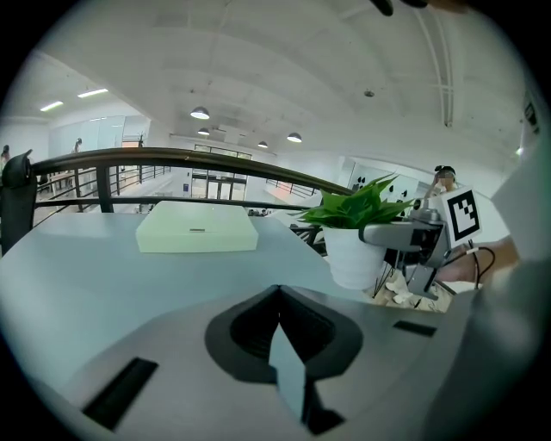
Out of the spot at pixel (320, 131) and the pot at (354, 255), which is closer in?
the pot at (354, 255)
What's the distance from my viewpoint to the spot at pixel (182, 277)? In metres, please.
0.222 metres
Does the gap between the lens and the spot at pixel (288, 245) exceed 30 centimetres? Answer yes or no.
yes
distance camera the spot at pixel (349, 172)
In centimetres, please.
472.5 centimetres
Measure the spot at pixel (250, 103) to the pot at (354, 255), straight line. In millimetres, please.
5752 millimetres
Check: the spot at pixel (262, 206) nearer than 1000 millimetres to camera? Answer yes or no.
yes
